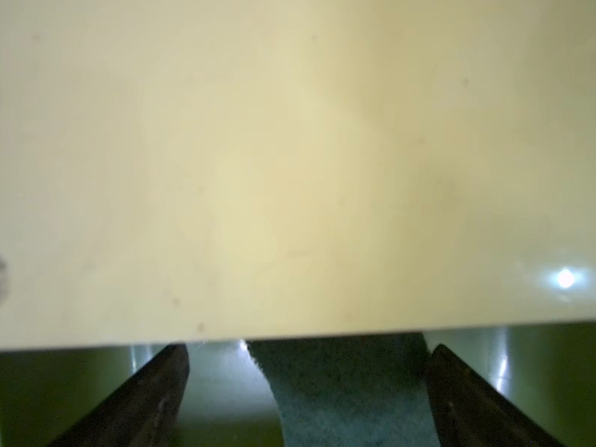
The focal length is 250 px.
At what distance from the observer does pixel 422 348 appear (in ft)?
0.31

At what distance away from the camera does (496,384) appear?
0.347 feet

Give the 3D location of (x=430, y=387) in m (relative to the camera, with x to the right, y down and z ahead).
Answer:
(0.049, 0.057, 0.093)

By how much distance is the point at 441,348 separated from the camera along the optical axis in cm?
8.9

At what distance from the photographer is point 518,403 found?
0.10 meters

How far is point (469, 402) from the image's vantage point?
7.2cm

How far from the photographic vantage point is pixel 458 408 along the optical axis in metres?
0.08

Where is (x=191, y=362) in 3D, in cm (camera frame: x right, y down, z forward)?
(-4.7, 5.8, 11.3)

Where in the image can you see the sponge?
(344,391)

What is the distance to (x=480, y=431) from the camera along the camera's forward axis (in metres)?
0.07

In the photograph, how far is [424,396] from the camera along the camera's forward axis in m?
0.09
